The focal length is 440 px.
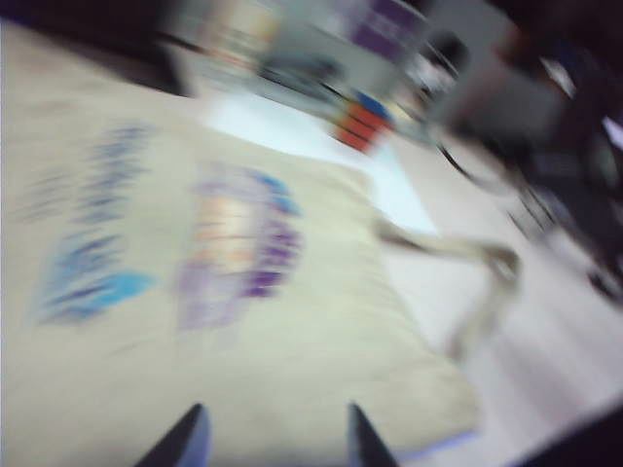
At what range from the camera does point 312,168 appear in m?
0.470

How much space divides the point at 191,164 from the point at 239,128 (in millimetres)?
140

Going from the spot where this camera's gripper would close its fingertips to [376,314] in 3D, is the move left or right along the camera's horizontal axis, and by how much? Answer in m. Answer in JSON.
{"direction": "right", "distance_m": 0.058}

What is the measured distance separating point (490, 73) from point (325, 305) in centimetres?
72.8

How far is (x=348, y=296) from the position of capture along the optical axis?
381 millimetres

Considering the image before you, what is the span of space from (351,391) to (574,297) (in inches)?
17.76

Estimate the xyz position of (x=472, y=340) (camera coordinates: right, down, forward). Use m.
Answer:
(0.145, 0.100, 0.420)

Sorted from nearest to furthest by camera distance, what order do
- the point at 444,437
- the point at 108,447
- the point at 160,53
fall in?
the point at 108,447 → the point at 444,437 → the point at 160,53

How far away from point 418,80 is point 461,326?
0.619 meters

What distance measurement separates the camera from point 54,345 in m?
0.220

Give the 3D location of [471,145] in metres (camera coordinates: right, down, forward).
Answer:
(0.324, -0.191, 0.946)

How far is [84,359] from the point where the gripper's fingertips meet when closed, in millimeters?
170

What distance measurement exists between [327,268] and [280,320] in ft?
0.283

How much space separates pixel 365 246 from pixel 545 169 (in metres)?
0.576

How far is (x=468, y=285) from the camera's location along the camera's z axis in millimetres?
494

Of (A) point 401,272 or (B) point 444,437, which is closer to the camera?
(B) point 444,437

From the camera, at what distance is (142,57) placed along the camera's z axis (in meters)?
0.513

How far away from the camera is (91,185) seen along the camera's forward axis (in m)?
0.313

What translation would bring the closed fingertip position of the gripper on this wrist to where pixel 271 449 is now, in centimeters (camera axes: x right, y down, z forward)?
(-1.7, 8.0, 14.8)

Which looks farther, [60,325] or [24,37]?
[24,37]

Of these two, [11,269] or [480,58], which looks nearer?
[11,269]

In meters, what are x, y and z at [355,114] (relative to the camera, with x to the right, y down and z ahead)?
(0.049, -0.162, 0.596)

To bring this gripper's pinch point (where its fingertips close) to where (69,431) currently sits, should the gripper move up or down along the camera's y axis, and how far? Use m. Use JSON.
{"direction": "down", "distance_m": 0.049}

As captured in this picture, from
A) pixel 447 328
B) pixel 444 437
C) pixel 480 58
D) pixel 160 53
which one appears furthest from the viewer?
pixel 480 58

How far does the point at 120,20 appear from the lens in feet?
1.647

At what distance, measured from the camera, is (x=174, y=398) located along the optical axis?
0.237 m

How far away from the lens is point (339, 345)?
333 millimetres
